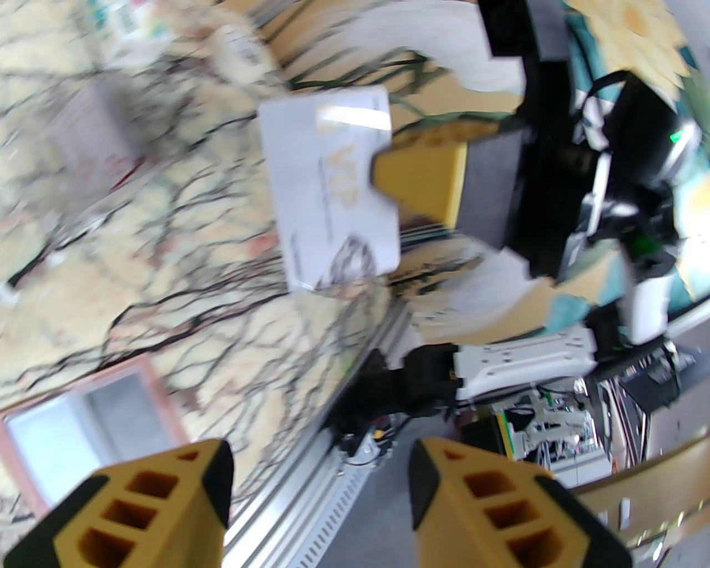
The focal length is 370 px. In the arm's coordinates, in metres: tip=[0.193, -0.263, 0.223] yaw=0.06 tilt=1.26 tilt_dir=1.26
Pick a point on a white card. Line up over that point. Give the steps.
White card: pixel (333, 188)
Spot straight below the gripper: (84, 449)
Gap right in the image ≈ 0.007 m
Gap up in the image ≈ 0.097 m
Image right, in the arm's axes = (cos(yaw), sin(yaw)) = (cos(0.06), sin(0.06)) = (0.998, 0.060)
Image up, in the arm's axes = (-sin(yaw), cos(yaw)) = (-0.060, 0.998)
Move = gap right × image right + gap up × image up = 0.007 × (0.998, 0.060) + 0.097 × (-0.060, 0.998) = (0.001, 0.097) m
Goal = tip + move = (0.193, -0.263) + (0.001, 0.097) = (0.194, -0.166) m
Distance to move = √(0.001² + 0.097²) = 0.097 m
Already lined up (within 0.02 m)? 0.097 ≥ 0.02, so no
